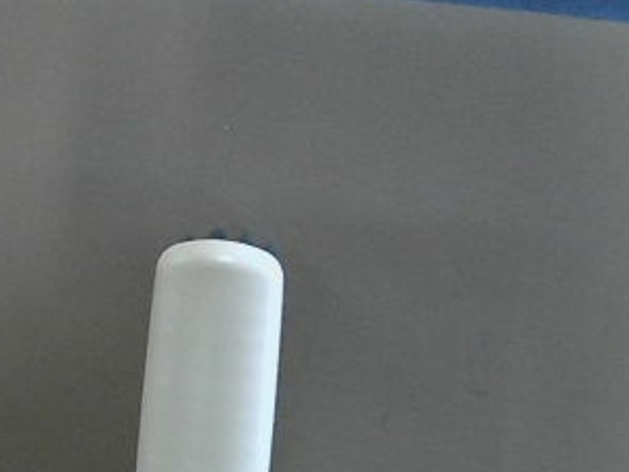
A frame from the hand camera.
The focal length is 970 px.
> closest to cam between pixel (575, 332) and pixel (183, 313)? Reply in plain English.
Measured from the camera, the closer of pixel (575, 332) and pixel (183, 313) is pixel (183, 313).
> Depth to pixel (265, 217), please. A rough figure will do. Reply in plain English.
The range from the camera to pixel (265, 217) is 34 cm.
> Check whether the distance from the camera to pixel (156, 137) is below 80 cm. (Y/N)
Y
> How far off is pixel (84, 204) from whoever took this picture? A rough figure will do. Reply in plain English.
From the viewpoint of this photo, pixel (84, 204) is 34 cm away.
